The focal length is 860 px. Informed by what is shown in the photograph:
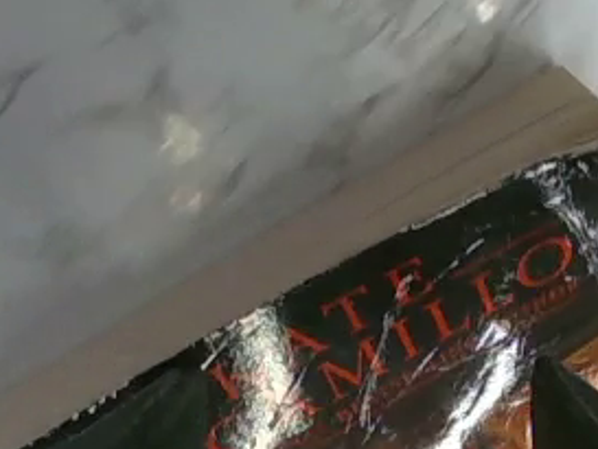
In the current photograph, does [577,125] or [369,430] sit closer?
[577,125]

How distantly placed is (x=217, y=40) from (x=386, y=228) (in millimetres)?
42

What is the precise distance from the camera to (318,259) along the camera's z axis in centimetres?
15.0

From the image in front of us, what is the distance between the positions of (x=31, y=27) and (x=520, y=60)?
0.09 meters

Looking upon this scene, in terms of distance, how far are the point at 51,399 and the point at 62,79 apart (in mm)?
58

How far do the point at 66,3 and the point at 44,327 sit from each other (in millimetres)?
58

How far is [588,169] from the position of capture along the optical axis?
0.15 m

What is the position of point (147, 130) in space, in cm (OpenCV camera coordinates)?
(-2.4, -1.5, 13.9)

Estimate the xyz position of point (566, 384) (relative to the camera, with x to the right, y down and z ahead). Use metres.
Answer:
(0.041, 0.024, 0.126)

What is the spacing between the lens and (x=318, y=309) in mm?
152

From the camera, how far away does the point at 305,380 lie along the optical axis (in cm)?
16.1

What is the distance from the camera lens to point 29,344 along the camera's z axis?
15.4cm

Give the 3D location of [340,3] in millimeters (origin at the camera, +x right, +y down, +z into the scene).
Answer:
(7, -35, 139)

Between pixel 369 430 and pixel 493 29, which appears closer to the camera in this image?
pixel 493 29

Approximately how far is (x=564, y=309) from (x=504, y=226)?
0.03 metres

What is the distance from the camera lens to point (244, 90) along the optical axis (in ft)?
0.46

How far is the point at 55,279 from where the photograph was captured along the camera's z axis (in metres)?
0.15

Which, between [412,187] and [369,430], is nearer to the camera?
[412,187]

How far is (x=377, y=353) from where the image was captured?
161 mm

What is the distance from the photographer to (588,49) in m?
0.16
